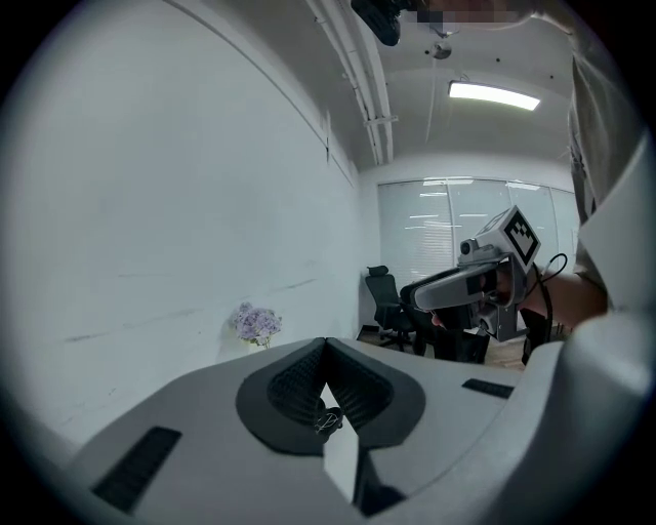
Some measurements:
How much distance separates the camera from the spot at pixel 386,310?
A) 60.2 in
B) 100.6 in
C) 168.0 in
A)
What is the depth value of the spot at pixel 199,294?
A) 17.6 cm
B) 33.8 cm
B)
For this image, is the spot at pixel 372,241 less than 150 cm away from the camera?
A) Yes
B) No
B)
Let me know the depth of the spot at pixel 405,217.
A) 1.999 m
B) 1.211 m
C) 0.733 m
A)
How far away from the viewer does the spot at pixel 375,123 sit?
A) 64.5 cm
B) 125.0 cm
B)
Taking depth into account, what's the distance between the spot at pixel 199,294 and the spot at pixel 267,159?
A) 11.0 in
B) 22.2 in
B)
